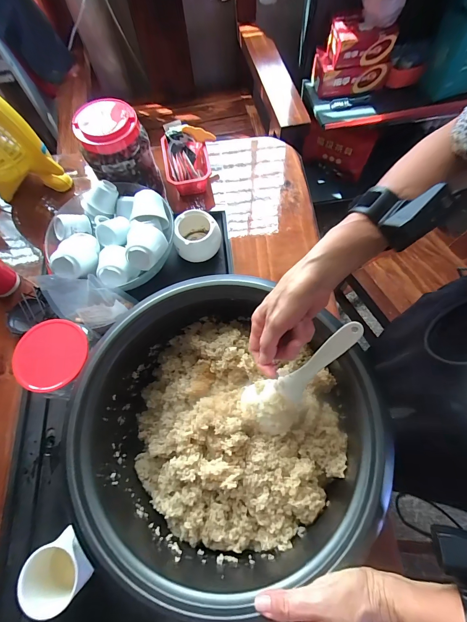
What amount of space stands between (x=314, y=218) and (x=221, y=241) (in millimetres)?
211

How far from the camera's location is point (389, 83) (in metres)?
0.951

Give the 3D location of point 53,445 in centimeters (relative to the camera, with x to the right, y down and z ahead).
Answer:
(-30.3, 22.7, 49.3)

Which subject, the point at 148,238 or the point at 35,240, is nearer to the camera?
the point at 148,238

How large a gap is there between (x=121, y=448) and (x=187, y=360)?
156mm

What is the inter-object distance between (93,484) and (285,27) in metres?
1.301

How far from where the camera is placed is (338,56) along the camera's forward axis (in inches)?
33.96

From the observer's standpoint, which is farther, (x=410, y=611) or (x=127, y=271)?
(x=127, y=271)

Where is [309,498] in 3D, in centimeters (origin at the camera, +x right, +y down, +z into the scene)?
(9.5, 23.4, 36.5)

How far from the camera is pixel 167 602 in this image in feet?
0.941

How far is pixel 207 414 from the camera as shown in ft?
1.273

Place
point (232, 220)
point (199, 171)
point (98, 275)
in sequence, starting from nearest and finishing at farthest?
1. point (98, 275)
2. point (199, 171)
3. point (232, 220)

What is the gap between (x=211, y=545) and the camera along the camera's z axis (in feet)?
1.225

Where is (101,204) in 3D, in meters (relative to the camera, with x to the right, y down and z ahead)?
(-0.239, -0.193, 0.531)

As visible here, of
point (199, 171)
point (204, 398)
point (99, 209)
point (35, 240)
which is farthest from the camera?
point (35, 240)

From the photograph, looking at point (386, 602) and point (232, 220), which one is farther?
point (232, 220)

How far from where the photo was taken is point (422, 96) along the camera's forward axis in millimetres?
934

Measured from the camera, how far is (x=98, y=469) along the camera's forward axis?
0.363 meters

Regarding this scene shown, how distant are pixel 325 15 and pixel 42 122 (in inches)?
35.19

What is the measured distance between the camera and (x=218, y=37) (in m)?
0.963

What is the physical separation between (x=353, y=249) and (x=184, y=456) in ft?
1.074

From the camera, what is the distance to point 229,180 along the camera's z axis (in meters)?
0.742

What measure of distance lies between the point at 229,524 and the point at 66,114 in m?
1.024
